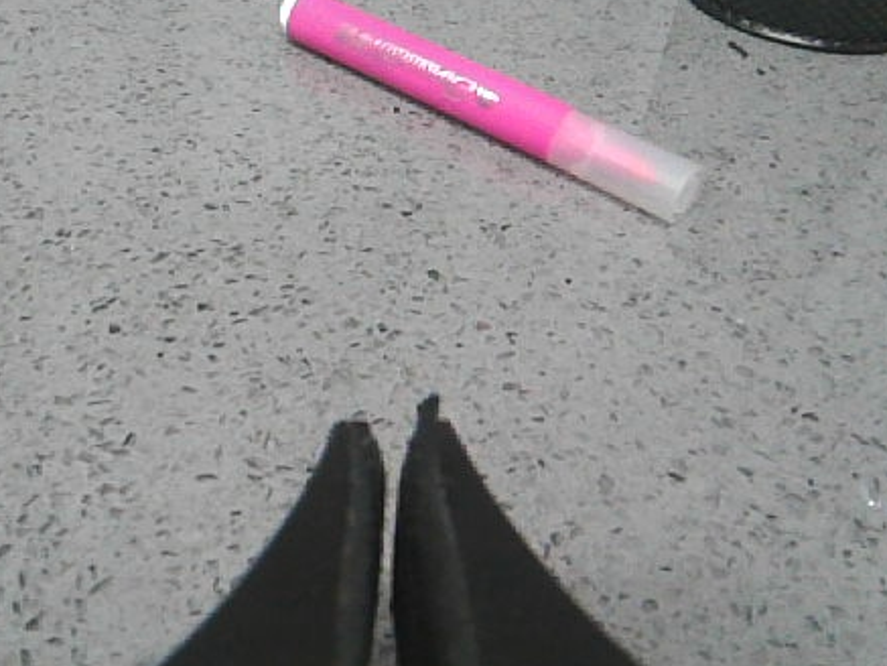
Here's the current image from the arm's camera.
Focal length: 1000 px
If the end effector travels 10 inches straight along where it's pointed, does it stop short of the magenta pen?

Nope.

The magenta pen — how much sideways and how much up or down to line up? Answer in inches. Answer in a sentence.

To line the gripper up with the magenta pen, it should move 1.0 inches to the right and 0.3 inches up.

